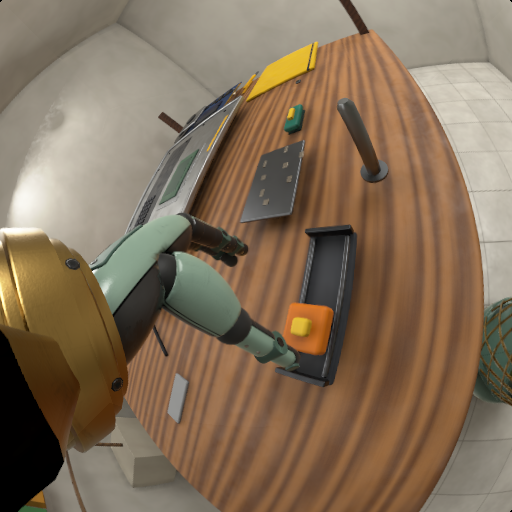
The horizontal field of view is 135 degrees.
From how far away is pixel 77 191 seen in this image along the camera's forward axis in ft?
4.072

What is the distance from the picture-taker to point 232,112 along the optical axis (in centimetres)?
83.8

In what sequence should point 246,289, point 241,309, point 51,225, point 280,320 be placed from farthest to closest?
1. point 51,225
2. point 246,289
3. point 280,320
4. point 241,309

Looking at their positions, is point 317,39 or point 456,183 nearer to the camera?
point 456,183

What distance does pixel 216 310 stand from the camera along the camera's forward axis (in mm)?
81

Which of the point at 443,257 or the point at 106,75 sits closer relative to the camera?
the point at 443,257

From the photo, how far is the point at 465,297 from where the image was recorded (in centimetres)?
19.0

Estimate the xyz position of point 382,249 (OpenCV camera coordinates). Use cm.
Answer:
(19.8, -1.0, 30.0)

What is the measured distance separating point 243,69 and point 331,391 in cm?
278.5

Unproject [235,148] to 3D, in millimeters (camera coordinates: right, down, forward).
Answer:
(-81, -424, 782)

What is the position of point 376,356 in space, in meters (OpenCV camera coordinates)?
(0.167, 0.139, 0.246)

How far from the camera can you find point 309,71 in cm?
71.2

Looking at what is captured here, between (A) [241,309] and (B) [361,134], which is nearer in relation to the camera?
(A) [241,309]

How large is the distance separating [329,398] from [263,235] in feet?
1.157

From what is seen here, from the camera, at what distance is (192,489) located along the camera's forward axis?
882mm

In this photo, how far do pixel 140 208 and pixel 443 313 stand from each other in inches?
57.39

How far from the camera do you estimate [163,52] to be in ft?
5.239

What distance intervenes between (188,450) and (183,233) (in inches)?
22.40

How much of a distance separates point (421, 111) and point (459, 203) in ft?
0.876

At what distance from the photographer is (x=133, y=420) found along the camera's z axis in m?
1.198

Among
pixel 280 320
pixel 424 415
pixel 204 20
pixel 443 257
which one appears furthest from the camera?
pixel 204 20

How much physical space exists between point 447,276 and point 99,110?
2.369 metres

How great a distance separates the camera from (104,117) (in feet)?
4.326
